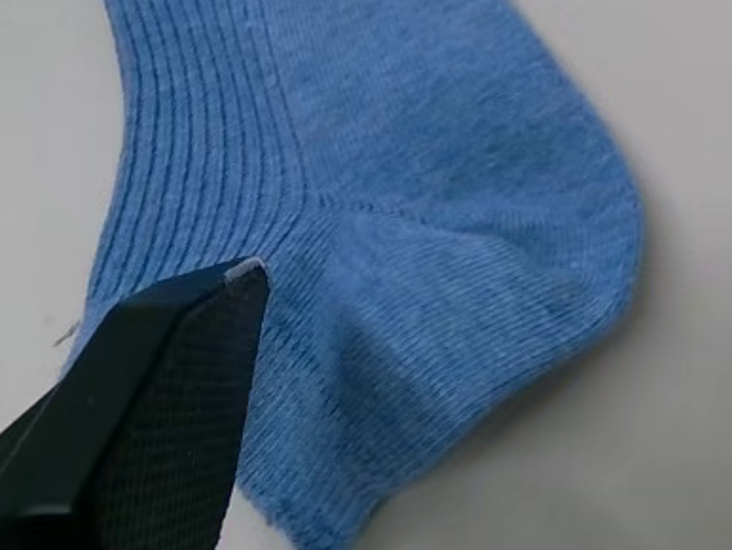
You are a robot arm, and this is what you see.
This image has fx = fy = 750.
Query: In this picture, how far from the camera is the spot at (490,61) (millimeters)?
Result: Somewhere near 125 millimeters.
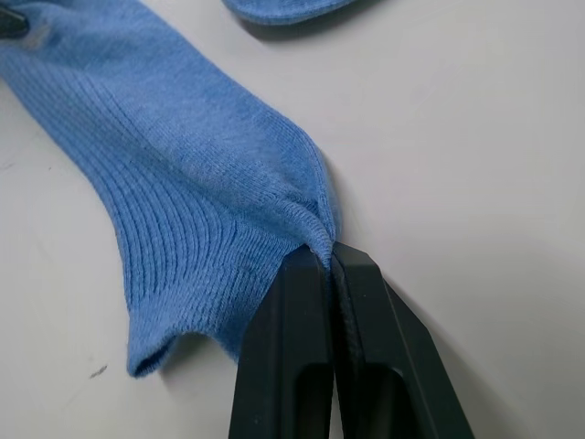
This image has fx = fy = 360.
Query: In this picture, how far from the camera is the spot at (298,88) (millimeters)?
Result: Somewhere near 125 millimeters.
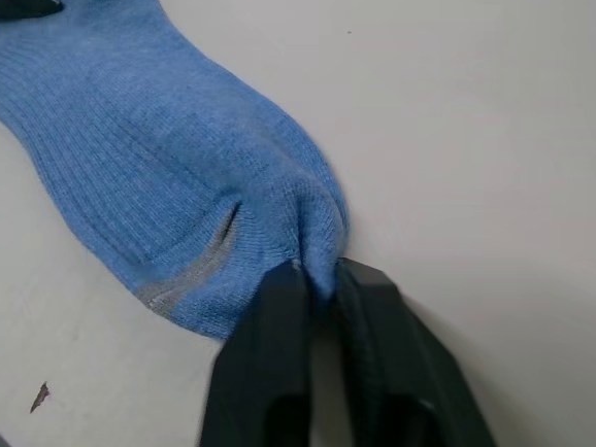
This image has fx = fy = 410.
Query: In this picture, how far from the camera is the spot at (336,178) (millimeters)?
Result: Somewhere near 111 millimeters.
